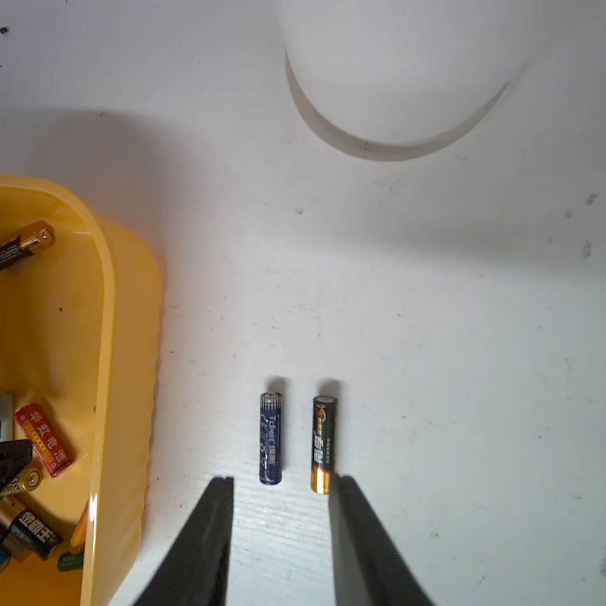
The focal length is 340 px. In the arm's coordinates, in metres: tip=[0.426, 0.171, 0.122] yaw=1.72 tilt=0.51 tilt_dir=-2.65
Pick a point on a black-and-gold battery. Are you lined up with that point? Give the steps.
Black-and-gold battery: at (322, 444)
Spot straight below the gripper: (310, 398)
Error right in the picture ≈ 0.007 m
Error up in the picture ≈ -0.021 m
Picture right, in the arm's axes = (cos(yaw), sin(yaw)) = (cos(1.72), sin(1.72)) = (-0.149, 0.989)
Picture up, in the arm's axes = (-sin(yaw), cos(yaw)) = (-0.989, -0.149)
Move = error right × picture right + error up × picture up = 0.007 × (-0.149, 0.989) + (-0.021) × (-0.989, -0.149) = (0.020, 0.010) m
Target = tip + move = (0.426, 0.171) + (0.020, 0.010) = (0.446, 0.181) m
Distance to move = √(0.020² + 0.010²) = 0.022 m
Lined up (within 0.02 m)? 0.022 ≥ 0.02, so no
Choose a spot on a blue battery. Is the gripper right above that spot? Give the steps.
Blue battery: at (270, 440)
Spot straight below the gripper: (310, 398)
Error right in the picture ≈ -0.023 m
Error up in the picture ≈ -0.022 m
Picture right, in the arm's axes = (cos(yaw), sin(yaw)) = (cos(1.72), sin(1.72)) = (-0.149, 0.989)
Picture up, in the arm's axes = (-sin(yaw), cos(yaw)) = (-0.989, -0.149)
Move = error right × picture right + error up × picture up = -0.023 × (-0.149, 0.989) + (-0.022) × (-0.989, -0.149) = (0.025, -0.019) m
Target = tip + move = (0.426, 0.171) + (0.025, -0.019) = (0.451, 0.152) m
Distance to move = √(0.025² + (-0.019)²) = 0.031 m
Lined up (within 0.02 m)? 0.031 ≥ 0.02, so no
